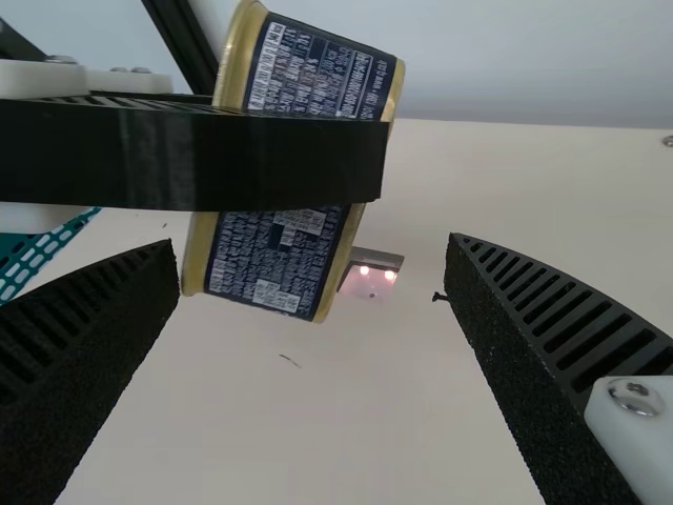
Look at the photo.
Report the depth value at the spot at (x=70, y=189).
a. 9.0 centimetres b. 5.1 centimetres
a
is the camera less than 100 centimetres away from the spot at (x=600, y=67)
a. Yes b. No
a
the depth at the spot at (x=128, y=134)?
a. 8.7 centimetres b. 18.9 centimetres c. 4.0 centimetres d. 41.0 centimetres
a
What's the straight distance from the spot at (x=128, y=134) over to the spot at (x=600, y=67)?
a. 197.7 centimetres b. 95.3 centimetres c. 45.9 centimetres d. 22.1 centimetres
c
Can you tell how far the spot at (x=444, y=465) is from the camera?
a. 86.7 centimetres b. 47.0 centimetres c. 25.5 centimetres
c
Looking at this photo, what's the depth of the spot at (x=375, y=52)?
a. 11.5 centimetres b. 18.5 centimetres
a
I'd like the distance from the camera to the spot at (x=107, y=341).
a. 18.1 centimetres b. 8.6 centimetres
b
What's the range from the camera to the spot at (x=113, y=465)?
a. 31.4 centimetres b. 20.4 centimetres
a
